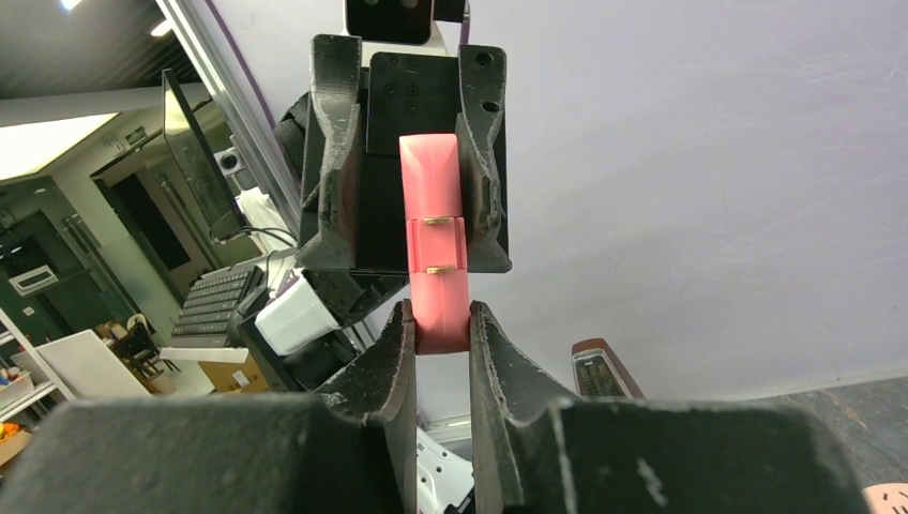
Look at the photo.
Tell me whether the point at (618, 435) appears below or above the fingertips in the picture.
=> below
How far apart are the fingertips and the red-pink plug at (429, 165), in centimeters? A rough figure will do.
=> 5
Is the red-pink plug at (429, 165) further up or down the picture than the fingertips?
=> up
